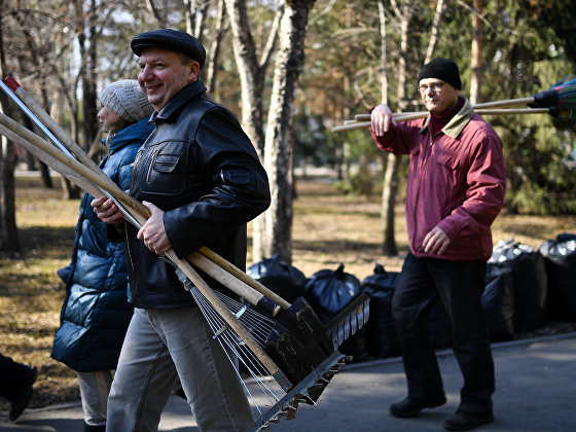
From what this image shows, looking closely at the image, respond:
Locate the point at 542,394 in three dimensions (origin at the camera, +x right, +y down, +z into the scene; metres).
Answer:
(1.72, 1.21, 4.47)

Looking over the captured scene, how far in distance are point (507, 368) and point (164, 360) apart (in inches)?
128

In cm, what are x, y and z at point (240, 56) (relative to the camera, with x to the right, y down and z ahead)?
(-51, -172, 706)

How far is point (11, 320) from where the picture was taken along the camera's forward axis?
6163mm

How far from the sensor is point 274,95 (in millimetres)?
6737

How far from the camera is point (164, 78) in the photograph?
243 cm

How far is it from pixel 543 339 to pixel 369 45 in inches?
412

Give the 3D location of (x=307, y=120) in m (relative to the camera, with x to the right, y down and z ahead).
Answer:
(0.97, -4.85, 33.54)

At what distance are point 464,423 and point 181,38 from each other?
2734mm

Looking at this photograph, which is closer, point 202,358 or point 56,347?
point 202,358

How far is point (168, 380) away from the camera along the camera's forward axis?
2.64m

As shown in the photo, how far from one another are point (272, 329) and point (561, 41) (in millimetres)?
15407

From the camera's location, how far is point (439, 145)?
150 inches

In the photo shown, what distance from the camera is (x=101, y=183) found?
92.6 inches

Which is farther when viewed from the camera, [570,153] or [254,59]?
[570,153]

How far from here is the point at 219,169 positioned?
2.34 meters

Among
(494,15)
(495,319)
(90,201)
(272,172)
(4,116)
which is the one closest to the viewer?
(4,116)

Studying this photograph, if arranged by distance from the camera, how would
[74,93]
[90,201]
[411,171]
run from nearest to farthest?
[90,201] → [411,171] → [74,93]

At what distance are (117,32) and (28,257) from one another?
18.9 feet

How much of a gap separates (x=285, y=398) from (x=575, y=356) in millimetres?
3950

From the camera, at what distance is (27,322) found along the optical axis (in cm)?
610

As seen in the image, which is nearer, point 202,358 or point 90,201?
point 202,358

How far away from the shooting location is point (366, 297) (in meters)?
2.47
